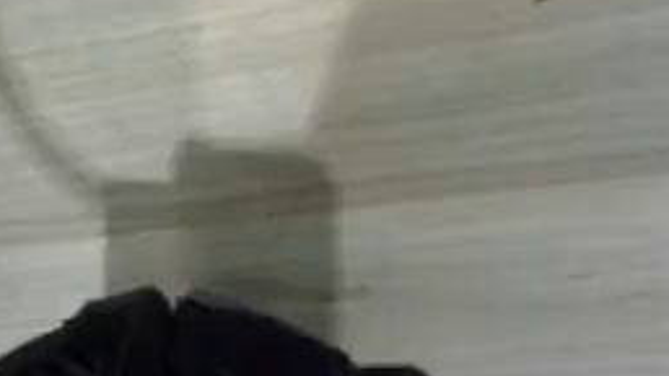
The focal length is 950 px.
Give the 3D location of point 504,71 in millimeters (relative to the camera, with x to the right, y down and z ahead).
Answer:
(31, -22, 190)

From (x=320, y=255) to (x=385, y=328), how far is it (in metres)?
0.023

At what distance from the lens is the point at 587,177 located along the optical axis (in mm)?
198

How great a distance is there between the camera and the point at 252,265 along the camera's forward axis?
210mm

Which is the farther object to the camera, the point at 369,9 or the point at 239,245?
the point at 239,245

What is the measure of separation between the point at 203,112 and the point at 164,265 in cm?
3.8

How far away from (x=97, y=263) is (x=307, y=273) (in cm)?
4.8

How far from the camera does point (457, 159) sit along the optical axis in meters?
0.198

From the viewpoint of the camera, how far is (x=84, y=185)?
0.204 m

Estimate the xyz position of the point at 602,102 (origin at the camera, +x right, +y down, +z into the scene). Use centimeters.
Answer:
(4.9, -1.6, 19.2)

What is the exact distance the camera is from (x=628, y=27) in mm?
186

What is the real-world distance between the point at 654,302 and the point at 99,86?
4.82 inches

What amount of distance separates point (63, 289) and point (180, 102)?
56 millimetres

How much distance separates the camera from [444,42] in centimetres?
18.8

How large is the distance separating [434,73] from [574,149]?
31mm

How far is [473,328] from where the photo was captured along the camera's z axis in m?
0.213

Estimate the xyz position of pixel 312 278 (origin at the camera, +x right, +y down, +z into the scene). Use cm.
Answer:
(-0.5, 2.0, 21.0)

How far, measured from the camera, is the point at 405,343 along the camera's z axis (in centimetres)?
21.6

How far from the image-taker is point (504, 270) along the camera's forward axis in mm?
207

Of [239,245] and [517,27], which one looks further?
[239,245]
